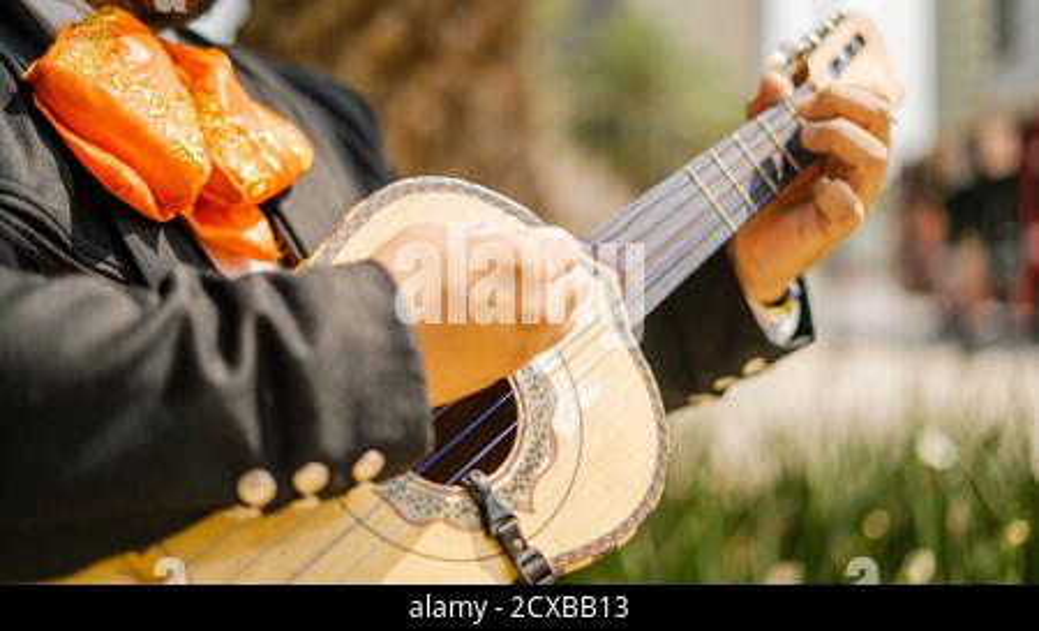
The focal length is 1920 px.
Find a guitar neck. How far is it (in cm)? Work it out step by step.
Location: (703, 206)
Edge pixels: (619, 278), (800, 123)
Size in the image = √((800 - 619)² + (278 - 123)²) = 238 px
Physical size ≈ 16.1 cm
Distance from the camera = focal length · physical size / size in the image = 1920 · 16.1 / 238 = 129.9 cm
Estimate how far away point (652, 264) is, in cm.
124.8
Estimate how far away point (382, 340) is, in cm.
96.7
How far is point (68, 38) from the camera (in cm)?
106.4
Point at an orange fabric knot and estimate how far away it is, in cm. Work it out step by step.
Location: (169, 130)
Edge pixels: (54, 45), (278, 248)
Size in the image = √((278 - 54)² + (248 - 45)²) = 302 px
Physical size ≈ 17.0 cm
Distance from the camera = focal length · physical size / size in the image = 1920 · 17.0 / 302 = 108.1 cm
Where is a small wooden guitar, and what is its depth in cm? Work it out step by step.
Location: (548, 410)
Edge pixels: (77, 576), (887, 63)
Size in the image = √((887 - 77)² + (576 - 63)²) = 959 px
Physical size ≈ 56.1 cm
Distance from the camera = focal length · physical size / size in the image = 1920 · 56.1 / 959 = 112.3 cm
